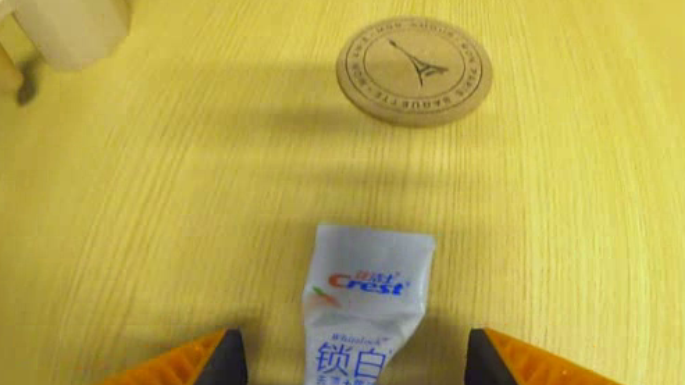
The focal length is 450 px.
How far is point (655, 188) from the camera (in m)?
0.203
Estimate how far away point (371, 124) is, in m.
0.234
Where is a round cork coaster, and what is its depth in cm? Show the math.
Location: (413, 68)
Edge pixels: (336, 71), (489, 71)
Apparent span = 489 - 336 = 153 px
Actual span ≈ 8.9 cm
Distance = focal length * actual span / apparent span = 450 * 8.9 / 153 = 26.2 cm
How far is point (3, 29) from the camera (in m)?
0.314
